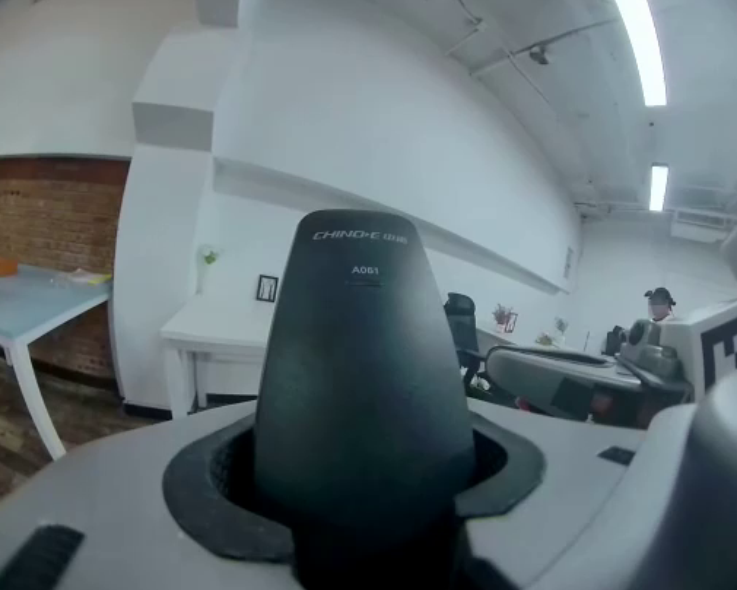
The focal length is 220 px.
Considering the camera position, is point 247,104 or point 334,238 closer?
point 334,238

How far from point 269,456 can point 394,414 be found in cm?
4.0

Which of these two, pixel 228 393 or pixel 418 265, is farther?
pixel 228 393

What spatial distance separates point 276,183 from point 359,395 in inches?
52.70

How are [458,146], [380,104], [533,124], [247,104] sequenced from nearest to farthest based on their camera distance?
1. [247,104]
2. [380,104]
3. [458,146]
4. [533,124]

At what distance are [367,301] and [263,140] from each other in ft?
4.00

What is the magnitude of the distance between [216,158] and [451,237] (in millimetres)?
1708

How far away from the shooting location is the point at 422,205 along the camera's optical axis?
1414 millimetres

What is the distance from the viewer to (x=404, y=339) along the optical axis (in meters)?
0.07

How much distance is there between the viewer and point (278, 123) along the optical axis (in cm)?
88.7

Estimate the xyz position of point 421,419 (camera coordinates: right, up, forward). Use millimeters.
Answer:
(16, -38, 61)

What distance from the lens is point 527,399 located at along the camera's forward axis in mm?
121

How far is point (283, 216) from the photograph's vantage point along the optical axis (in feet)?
3.84

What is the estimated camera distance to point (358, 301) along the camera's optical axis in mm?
80

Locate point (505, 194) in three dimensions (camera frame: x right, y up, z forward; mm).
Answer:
(1360, 972, 1867)

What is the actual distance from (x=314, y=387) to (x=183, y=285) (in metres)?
1.15

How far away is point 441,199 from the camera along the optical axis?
1.48 metres

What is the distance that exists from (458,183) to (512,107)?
1.43 m

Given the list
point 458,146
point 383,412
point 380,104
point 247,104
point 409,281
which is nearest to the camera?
point 383,412

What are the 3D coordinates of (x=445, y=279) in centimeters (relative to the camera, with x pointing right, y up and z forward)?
(67.9, 13.2, 187.9)

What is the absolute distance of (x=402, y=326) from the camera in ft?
0.25

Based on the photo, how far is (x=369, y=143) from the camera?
1144mm

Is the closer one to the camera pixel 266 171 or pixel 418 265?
pixel 418 265
